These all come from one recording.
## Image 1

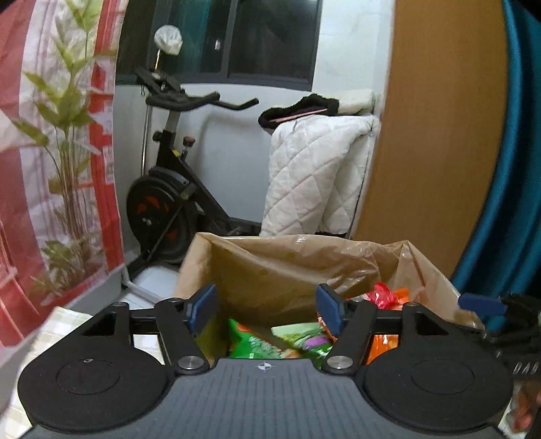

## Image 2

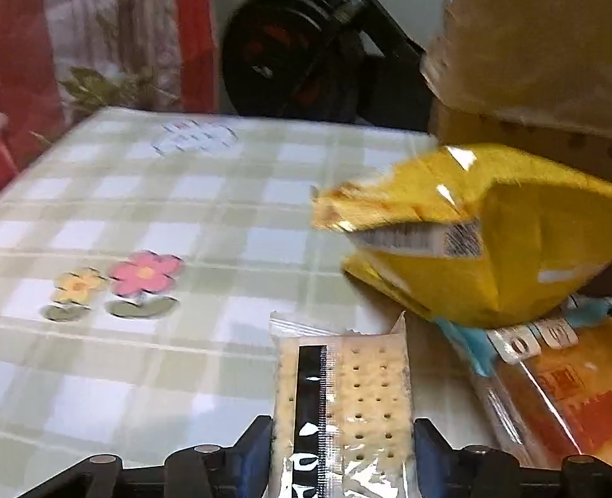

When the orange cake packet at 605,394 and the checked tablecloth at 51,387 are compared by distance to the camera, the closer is the orange cake packet.
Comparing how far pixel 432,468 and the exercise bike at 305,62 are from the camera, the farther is the exercise bike at 305,62.
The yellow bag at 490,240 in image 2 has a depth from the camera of 133 millimeters.
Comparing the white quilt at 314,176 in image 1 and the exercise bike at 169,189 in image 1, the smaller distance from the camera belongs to the white quilt.
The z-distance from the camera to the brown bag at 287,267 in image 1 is 306 millimeters.
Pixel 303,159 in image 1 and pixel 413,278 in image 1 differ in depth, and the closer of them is pixel 413,278 in image 1.
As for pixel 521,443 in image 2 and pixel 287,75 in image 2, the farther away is pixel 287,75 in image 2.
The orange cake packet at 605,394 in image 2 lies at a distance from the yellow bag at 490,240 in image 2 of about 62 millimeters.
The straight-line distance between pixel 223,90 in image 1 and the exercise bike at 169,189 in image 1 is 529 millimeters.
